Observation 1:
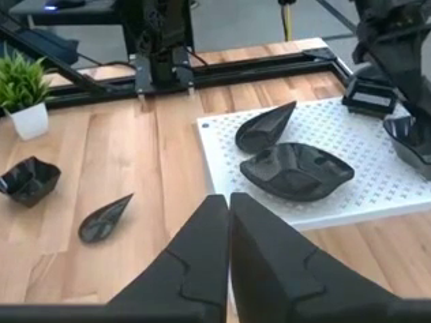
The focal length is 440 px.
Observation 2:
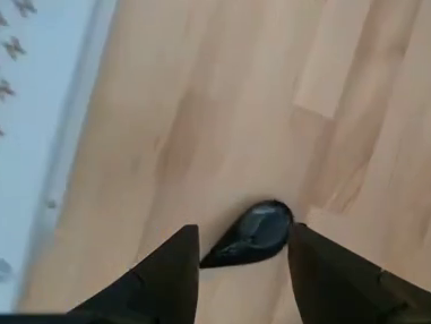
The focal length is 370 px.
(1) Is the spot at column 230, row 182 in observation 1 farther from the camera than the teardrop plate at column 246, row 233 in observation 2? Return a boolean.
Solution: true
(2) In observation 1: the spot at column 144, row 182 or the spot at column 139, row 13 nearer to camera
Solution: spot at column 144, row 182
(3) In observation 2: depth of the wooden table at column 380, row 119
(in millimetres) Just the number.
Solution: 344
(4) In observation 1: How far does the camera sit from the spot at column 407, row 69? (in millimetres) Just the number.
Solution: 464
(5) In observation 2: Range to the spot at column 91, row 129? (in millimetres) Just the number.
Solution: 276
